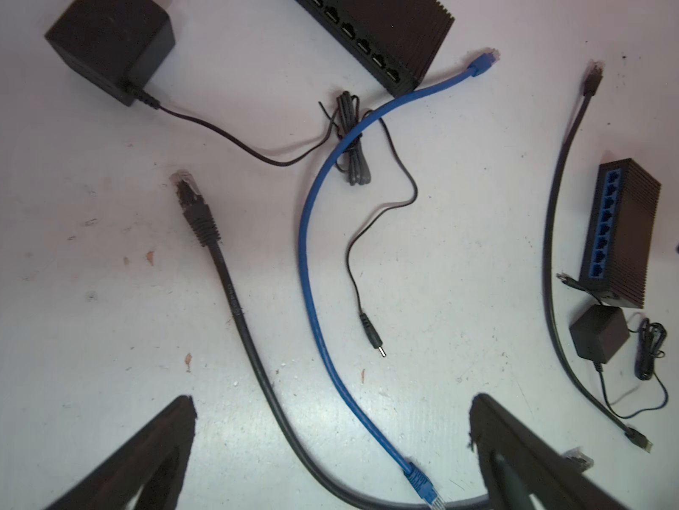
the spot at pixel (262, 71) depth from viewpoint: 19.4 cm
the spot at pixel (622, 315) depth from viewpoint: 30.8 cm
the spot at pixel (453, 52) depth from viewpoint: 25.8 cm
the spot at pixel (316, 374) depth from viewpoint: 20.6 cm
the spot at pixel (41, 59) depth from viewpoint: 14.9 cm
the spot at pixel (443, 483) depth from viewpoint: 24.7 cm
